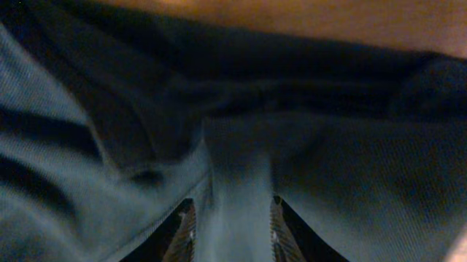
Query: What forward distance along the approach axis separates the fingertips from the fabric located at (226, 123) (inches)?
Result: 1.2 in
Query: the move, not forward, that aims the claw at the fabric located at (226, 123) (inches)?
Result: 0.1 in to the left / 1.1 in up
